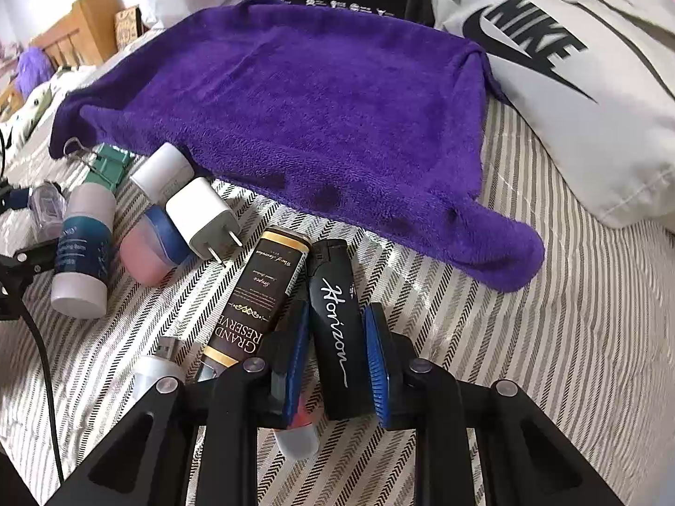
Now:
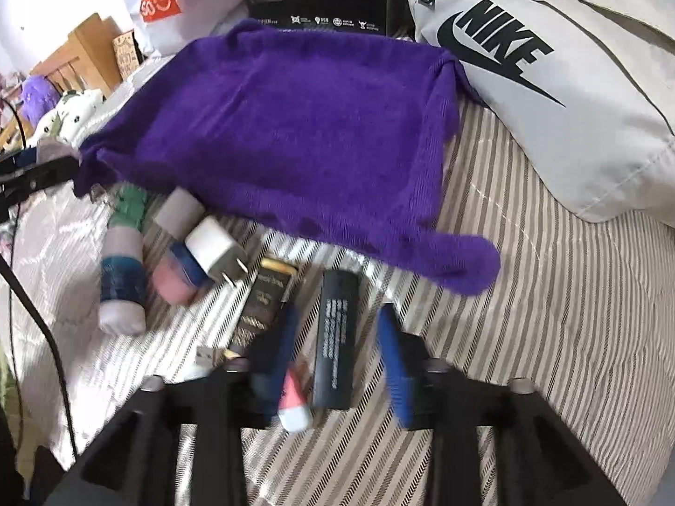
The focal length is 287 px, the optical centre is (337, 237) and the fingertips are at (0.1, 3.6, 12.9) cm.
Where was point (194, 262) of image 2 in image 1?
[174, 232]
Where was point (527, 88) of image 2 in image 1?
[558, 83]
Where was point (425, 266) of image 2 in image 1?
[468, 252]
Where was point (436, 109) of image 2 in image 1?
[469, 90]
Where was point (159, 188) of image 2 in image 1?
[144, 147]
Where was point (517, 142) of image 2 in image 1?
[539, 140]
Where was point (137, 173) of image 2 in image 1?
[123, 128]
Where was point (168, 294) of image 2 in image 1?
[138, 270]
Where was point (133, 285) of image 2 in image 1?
[96, 256]
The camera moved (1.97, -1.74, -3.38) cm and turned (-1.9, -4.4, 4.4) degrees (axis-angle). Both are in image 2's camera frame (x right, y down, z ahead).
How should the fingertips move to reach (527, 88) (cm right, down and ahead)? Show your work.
Same point in image 1: (558, 83)
Lens distortion: too large to triangulate
Depth ≈ 15.3 cm
Right of the camera ≈ 13.8 cm
Down from the camera ≈ -10.8 cm
Offset = (right, down, depth) - fingertips = (13.8, -10.8, 15.3) - (0.1, 3.6, 12.9) = (13.7, -14.4, 2.4) cm
Between the fingers? no
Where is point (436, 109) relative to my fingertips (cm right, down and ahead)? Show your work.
Same point in image 1: (469, 90)
Lens distortion: too large to triangulate
Depth ≈ 18.2 cm
Right of the camera ≈ 7.1 cm
Down from the camera ≈ -9.1 cm
Offset = (right, down, depth) - fingertips = (7.1, -9.1, 18.2) - (0.1, 3.6, 12.9) = (7.0, -12.7, 5.3) cm
Between the fingers? no
